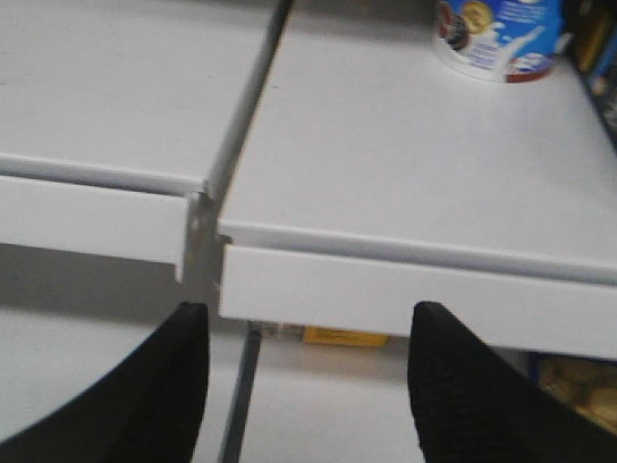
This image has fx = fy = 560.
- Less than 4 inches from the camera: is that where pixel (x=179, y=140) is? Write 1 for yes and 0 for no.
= 0
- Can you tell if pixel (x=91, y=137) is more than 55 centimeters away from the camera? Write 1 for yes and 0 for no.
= 0
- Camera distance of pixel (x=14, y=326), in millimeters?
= 510
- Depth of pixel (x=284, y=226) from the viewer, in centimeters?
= 19.7
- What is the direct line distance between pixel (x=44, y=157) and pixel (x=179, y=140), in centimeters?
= 5.1
